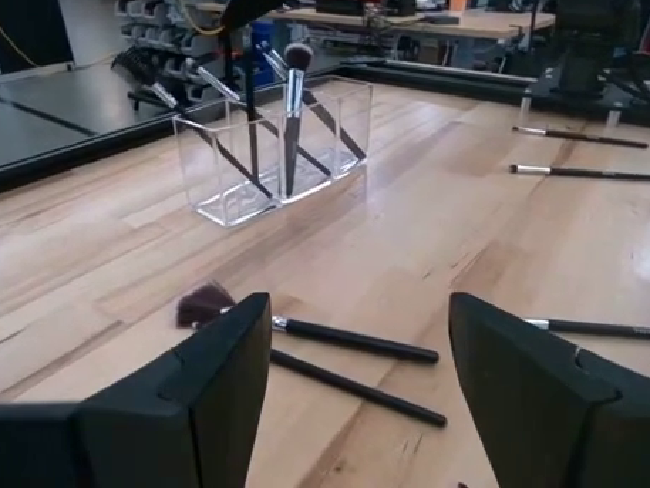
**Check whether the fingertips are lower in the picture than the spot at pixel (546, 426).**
No

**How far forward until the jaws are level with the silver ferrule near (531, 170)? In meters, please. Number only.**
0.349

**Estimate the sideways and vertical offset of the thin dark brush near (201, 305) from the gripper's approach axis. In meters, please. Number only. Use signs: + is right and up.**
[-0.082, -0.077]

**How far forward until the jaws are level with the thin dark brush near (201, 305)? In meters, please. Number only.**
0.147

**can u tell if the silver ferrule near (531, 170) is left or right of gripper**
right

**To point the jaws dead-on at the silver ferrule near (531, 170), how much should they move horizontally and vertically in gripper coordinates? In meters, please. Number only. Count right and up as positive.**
[0.195, -0.037]

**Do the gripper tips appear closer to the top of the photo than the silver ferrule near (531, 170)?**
No

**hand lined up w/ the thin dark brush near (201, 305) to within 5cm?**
No

